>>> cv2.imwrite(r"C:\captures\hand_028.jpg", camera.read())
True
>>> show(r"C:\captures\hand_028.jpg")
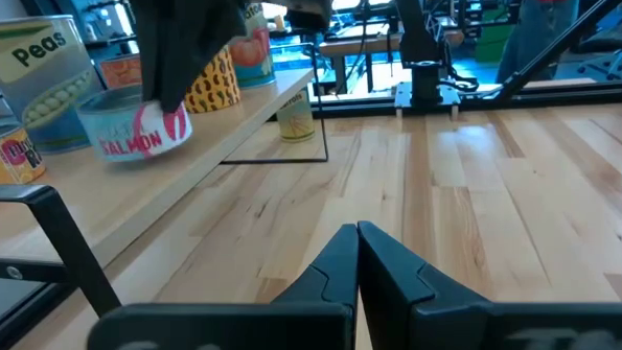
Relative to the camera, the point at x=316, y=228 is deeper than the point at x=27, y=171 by 16.1cm.
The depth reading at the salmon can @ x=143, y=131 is 20.5cm.
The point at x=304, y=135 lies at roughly 63.8cm from the camera.
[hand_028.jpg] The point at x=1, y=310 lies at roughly 32.2cm from the camera.
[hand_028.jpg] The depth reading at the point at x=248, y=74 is 40.0cm.
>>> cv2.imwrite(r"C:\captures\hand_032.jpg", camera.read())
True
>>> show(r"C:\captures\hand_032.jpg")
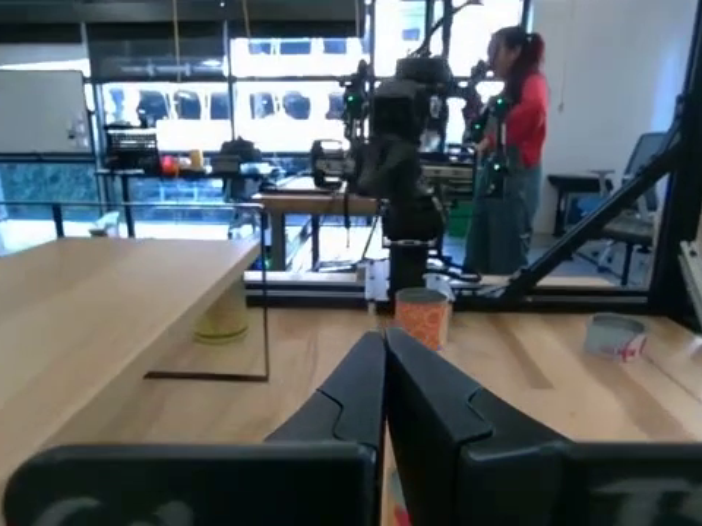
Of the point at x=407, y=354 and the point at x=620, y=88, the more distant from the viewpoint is the point at x=620, y=88.
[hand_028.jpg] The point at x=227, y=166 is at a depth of 58.1cm.
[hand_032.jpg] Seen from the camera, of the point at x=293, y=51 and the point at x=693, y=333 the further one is the point at x=293, y=51.
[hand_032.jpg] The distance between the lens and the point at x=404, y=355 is 9.0cm.
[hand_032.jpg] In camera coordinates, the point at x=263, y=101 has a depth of 360.7cm.
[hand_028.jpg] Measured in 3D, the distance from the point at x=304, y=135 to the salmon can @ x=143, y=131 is 44.4cm.
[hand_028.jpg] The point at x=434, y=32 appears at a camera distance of 59.4cm.
